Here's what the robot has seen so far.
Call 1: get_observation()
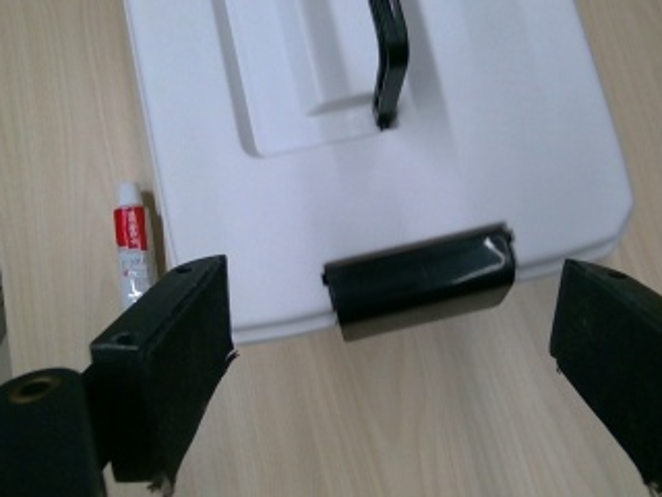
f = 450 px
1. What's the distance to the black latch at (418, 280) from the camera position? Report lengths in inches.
Close to 6.3in.
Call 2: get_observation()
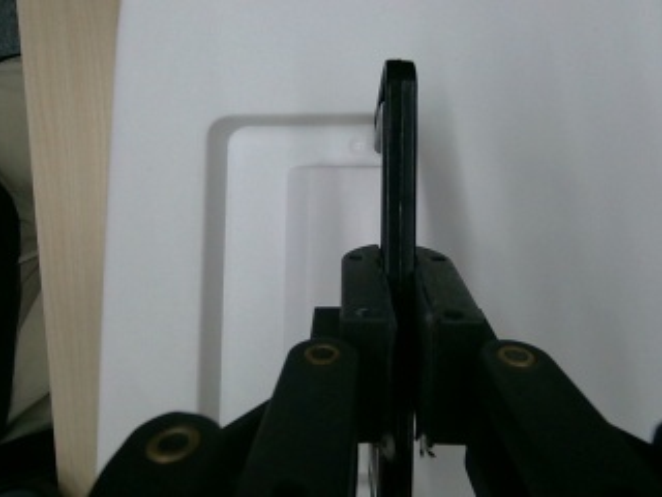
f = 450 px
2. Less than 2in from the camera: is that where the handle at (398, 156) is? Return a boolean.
False
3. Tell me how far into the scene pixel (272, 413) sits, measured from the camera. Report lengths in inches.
Maybe 2.4in.
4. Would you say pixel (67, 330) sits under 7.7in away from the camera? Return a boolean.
False
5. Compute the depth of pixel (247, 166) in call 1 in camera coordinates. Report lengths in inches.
Pixel (247, 166) in call 1 sits about 6.6in away.
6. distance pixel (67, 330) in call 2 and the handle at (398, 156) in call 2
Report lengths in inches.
About 13.3in, straight-line.
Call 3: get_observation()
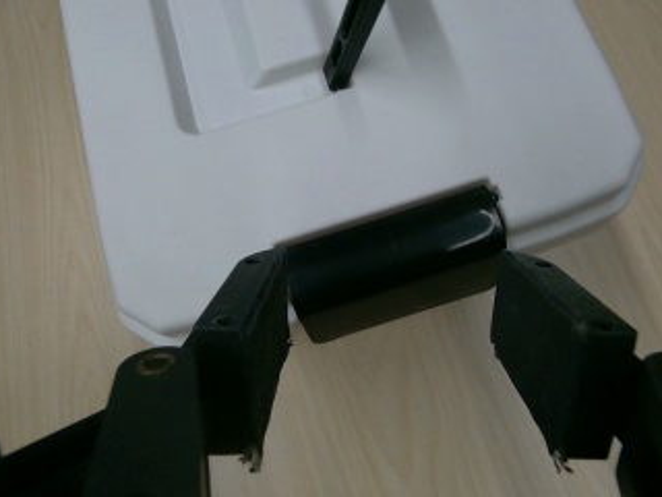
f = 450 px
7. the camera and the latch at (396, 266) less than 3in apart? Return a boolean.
False
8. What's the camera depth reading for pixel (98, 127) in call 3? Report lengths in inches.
Close to 6.0in.
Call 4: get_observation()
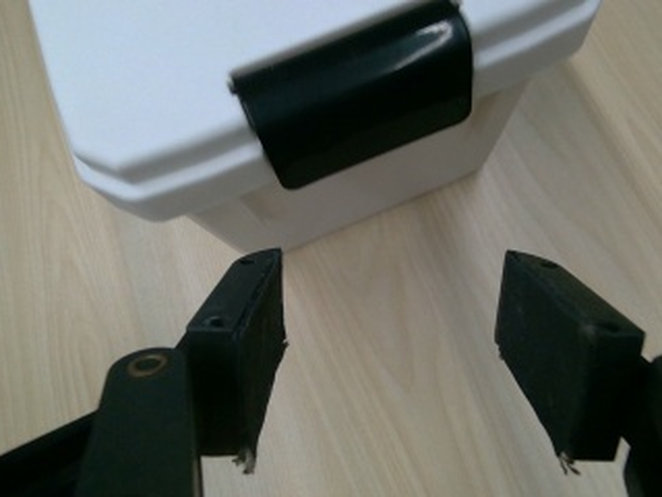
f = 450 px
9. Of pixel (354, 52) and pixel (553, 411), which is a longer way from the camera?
Pixel (354, 52).
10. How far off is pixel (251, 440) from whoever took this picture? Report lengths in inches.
3.0in or so.
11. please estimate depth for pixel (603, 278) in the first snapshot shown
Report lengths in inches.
Depth: 3.2in.
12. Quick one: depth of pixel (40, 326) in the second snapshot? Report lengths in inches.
16.7in from the camera.
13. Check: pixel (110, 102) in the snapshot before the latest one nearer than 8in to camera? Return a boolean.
True
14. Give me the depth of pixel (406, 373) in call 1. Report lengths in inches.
11.8in or so.
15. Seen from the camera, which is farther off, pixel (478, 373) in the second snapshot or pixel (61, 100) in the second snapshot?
The more distant is pixel (61, 100) in the second snapshot.
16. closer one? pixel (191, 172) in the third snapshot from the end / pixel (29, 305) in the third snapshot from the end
Pixel (191, 172) in the third snapshot from the end is nearer.
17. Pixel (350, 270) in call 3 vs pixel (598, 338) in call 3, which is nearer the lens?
Pixel (598, 338) in call 3 is nearer the lens.
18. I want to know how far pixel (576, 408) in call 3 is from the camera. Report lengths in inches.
Estimated at 2.8in.
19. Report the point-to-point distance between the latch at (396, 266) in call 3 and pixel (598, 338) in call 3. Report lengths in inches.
Somewhere around 2.7in.
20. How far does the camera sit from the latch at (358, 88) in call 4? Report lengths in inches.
About 5.0in from the camera.
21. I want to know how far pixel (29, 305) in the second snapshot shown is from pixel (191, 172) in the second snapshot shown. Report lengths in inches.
~14.7in
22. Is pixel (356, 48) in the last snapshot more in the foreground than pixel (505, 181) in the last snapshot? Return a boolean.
True
